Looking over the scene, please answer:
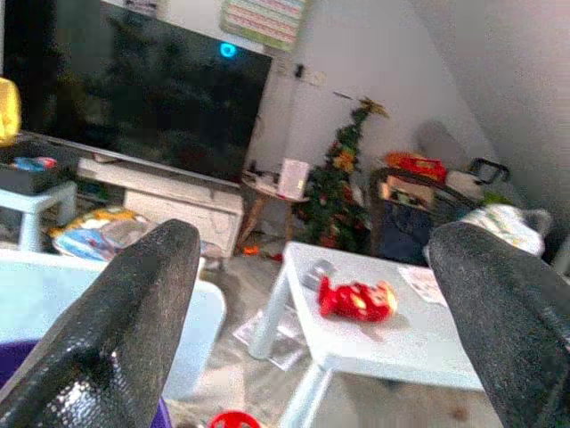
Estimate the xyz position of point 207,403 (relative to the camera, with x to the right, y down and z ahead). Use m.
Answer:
(-0.217, 0.556, 1.021)

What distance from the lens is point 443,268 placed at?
0.095 meters

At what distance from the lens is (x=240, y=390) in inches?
43.12

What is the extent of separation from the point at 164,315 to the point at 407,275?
1.141 meters

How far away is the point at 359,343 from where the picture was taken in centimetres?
74.8

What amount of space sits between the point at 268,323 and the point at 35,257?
0.842 m

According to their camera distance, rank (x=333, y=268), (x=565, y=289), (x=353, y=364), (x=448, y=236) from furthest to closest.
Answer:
(x=333, y=268)
(x=353, y=364)
(x=448, y=236)
(x=565, y=289)

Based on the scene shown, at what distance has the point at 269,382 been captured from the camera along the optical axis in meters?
1.152

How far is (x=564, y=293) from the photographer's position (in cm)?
6.4

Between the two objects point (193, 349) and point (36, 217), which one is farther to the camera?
point (36, 217)

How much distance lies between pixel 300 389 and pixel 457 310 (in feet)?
2.515

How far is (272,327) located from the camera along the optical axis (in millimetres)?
1190

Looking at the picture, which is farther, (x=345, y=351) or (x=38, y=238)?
(x=38, y=238)

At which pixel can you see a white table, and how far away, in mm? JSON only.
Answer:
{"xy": [392, 333], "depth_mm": 814}

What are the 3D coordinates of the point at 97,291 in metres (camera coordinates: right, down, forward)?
(-0.034, 0.015, 0.065)

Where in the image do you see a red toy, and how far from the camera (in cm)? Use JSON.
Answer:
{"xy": [355, 299], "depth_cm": 78.0}

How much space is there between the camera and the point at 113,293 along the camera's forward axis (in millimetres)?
63

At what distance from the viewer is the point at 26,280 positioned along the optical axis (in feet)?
1.403

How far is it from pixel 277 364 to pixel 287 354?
6.8cm
